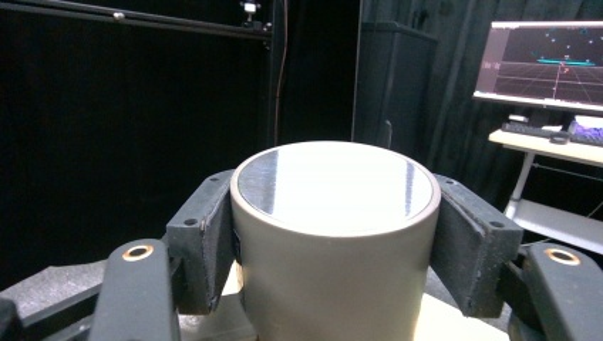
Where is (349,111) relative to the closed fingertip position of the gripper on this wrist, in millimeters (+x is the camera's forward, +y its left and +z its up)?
(1306, -216, 284)

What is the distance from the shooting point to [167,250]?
66 millimetres

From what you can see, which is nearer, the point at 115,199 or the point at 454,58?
the point at 115,199

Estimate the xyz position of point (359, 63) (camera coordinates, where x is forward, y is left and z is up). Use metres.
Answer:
(1.521, -0.291, 0.535)

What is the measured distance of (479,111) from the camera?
1.753m

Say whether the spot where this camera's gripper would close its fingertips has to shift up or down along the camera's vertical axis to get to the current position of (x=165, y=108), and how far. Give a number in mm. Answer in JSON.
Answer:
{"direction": "up", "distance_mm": 257}

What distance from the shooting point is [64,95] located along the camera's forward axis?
0.977 metres

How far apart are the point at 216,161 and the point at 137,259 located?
145.8 centimetres

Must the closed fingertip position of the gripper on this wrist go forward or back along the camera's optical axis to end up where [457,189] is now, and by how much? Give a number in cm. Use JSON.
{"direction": "back", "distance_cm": 2.5}

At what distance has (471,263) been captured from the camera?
73mm

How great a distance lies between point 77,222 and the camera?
3.660 ft

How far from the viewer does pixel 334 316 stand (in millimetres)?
72

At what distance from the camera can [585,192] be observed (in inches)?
56.22

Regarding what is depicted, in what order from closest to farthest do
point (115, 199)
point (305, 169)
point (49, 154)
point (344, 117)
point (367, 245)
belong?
point (367, 245), point (305, 169), point (49, 154), point (115, 199), point (344, 117)

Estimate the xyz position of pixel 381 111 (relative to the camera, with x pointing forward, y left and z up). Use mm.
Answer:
(1491, -395, 290)

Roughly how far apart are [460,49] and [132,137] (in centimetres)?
172.6

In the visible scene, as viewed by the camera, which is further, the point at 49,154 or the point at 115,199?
the point at 115,199

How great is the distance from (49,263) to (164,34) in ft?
3.024

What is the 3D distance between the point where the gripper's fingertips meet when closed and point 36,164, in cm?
121.3

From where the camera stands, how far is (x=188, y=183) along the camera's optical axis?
139.5 cm

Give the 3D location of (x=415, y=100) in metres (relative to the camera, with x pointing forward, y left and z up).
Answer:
(1.753, -0.659, 0.406)

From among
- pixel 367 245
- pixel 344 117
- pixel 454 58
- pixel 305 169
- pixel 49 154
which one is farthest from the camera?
pixel 454 58

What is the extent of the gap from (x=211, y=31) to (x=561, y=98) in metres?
1.538

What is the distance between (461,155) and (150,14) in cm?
176.3

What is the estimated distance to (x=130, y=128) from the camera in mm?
1148

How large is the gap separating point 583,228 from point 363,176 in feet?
6.230
